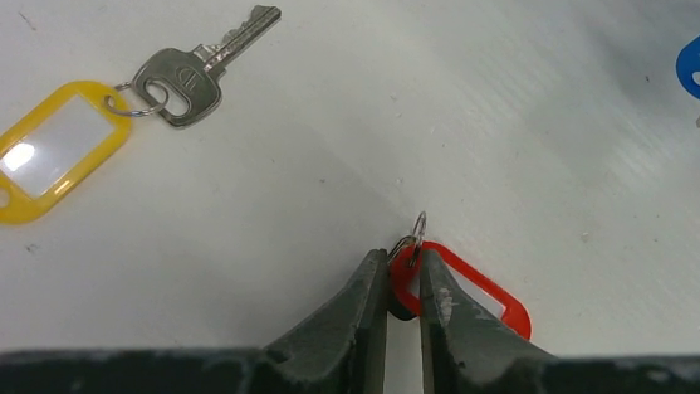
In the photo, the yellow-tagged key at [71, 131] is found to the left of the gripper.
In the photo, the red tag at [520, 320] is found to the right of the gripper.
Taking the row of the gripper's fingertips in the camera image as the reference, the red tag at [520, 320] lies below it.
